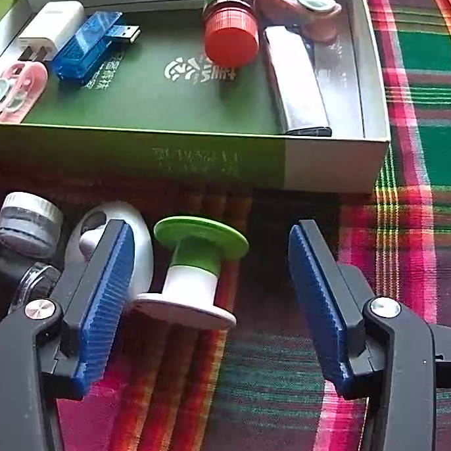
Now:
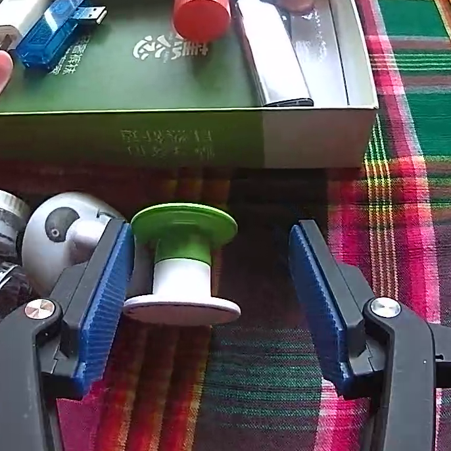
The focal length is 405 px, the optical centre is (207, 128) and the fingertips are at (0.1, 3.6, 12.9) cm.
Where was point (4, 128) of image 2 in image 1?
[37, 138]
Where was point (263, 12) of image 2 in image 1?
[289, 41]
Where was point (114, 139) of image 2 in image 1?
[145, 155]
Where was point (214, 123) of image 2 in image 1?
[240, 146]
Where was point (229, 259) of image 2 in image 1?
[244, 274]
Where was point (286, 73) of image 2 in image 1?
[308, 101]
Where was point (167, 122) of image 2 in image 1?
[197, 143]
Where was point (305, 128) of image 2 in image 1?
[323, 156]
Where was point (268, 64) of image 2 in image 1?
[291, 92]
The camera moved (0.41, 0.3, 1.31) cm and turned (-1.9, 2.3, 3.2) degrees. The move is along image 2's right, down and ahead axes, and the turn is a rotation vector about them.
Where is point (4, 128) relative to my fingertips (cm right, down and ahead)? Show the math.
Same point in image 1: (37, 138)
Lens distortion: too large to triangulate
Estimated depth ~ 14.7 cm
Right of the camera ~ -8.1 cm
Down from the camera ~ 0.0 cm
Offset = (right, down, depth) - fingertips = (-8.1, 0.0, 14.7) - (0.1, 3.6, 12.9) = (-8.2, -3.6, 1.8) cm
Would closing now pinch that exact spot? no
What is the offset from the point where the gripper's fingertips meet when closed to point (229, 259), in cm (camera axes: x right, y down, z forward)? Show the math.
Same point in image 1: (244, 274)
Lens distortion: small
With the camera's turn undone = (244, 274) rotated by (1.9, -2.3, -3.2) degrees = (235, 257)
Shift in x = 235 - 229 = 6 px, too small to triangulate
Estimated depth ~ 13.3 cm
Right of the camera ~ 0.7 cm
Down from the camera ~ 4.5 cm
Offset = (right, down, depth) - fingertips = (0.7, 4.5, 13.3) - (0.1, 3.6, 12.9) = (0.6, 0.9, 0.4) cm
Would closing now pinch that exact spot? yes
